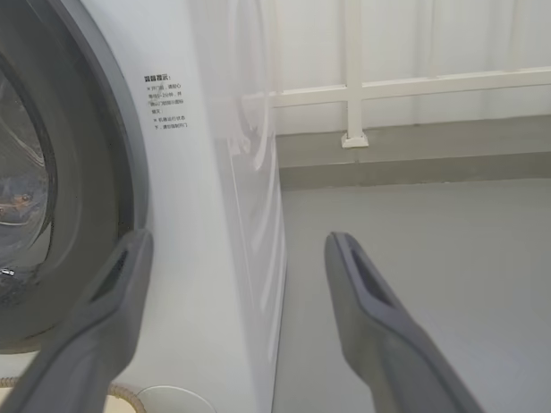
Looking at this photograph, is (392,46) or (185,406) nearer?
(185,406)

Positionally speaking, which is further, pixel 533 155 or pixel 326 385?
pixel 533 155

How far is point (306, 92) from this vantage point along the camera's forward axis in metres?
1.070

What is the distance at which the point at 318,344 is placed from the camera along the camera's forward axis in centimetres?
71.8

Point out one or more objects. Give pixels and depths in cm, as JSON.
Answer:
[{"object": "white railing", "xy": [458, 83], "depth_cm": 106.8}]

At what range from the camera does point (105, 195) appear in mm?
344

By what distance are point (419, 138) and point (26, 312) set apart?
1018 millimetres

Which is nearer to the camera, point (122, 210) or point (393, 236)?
point (122, 210)

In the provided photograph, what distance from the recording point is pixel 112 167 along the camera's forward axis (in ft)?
1.085

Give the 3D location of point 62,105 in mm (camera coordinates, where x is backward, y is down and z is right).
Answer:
(-309, -75, -160)

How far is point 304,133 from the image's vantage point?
1.227 meters

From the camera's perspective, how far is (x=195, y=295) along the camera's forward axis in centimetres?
44.1

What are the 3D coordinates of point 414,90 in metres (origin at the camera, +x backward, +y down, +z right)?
(-1.078, -0.280, 0.330)

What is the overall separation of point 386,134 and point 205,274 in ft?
2.963

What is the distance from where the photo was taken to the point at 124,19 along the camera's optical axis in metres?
0.310

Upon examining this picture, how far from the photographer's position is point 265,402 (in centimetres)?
55.3

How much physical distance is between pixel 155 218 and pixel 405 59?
0.875 m

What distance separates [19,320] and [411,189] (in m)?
0.909
